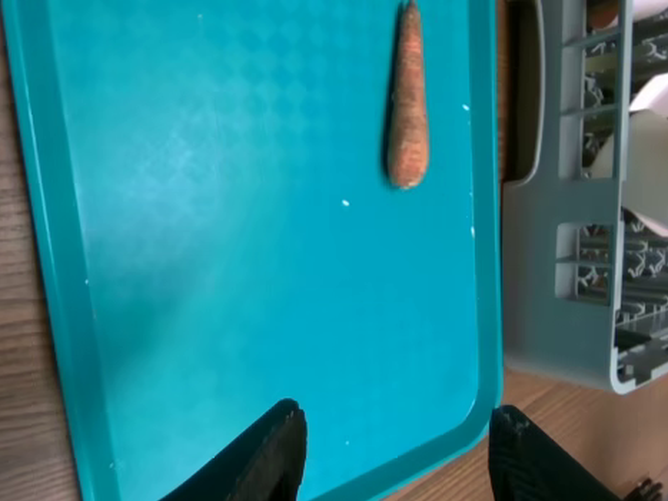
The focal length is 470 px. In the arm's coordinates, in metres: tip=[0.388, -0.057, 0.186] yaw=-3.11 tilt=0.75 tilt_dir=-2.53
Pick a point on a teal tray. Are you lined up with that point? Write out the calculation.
Teal tray: at (262, 279)
Going straight down, the gripper lands at: (173, 299)
Error right in the picture ≈ 0.049 m
Error up in the picture ≈ 0.006 m
Picture right, in the arm's axes = (cos(yaw), sin(yaw)) = (cos(-3.11), sin(-3.11)) = (-1.000, -0.032)
Picture up, in the arm's axes = (-sin(yaw), cos(yaw)) = (0.032, -1.000)
Move = error right * picture right + error up * picture up = 0.049 * (-1.000, -0.032) + 0.006 * (0.032, -1.000) = (-0.049, -0.008) m
Target = tip + move = (0.388, -0.057) + (-0.049, -0.008) = (0.339, -0.065) m
Length of the move = sqrt((-0.049)^2 + (-0.008)^2) = 0.050 m
Lined up (within 0.02 m)? 0.050 >= 0.02, so no
